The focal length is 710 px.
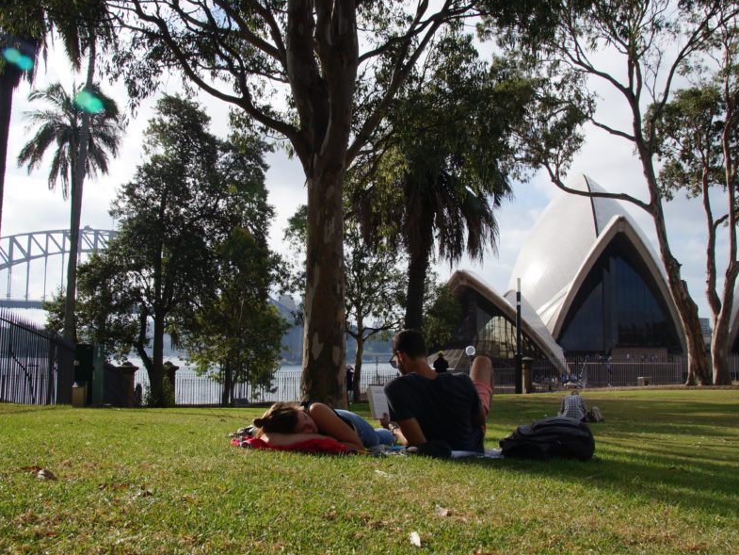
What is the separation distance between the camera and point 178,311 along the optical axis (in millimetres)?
23279

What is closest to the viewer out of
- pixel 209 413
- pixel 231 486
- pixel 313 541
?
pixel 313 541

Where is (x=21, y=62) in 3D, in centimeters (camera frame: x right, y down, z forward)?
(-840, -518, 1694)

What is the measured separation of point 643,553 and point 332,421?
310 centimetres

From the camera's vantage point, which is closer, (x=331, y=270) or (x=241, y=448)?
(x=241, y=448)

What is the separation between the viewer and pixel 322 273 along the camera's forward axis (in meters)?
9.53

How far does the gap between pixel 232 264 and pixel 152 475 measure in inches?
737

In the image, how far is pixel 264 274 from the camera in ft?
75.6

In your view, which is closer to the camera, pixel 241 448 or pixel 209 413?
pixel 241 448

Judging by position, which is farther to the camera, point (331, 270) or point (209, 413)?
point (209, 413)

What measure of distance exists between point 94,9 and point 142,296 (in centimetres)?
1296

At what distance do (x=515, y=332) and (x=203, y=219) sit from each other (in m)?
27.1

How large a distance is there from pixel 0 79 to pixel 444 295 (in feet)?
52.8

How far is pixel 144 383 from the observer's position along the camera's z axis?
25.2 meters

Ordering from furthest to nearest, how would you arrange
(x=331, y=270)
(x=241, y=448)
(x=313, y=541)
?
(x=331, y=270) > (x=241, y=448) > (x=313, y=541)

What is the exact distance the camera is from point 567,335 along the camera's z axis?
49417mm

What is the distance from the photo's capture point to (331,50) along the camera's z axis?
10142 millimetres

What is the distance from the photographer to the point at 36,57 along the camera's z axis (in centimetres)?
1718

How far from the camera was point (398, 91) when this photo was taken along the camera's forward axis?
13.4 metres

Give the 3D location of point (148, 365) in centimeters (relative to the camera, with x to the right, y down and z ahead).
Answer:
(-720, 284, 2307)

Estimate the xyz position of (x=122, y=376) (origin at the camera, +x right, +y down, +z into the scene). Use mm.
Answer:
(-7116, 2848, 20464)

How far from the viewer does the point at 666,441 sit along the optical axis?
850cm

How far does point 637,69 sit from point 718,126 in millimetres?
4309
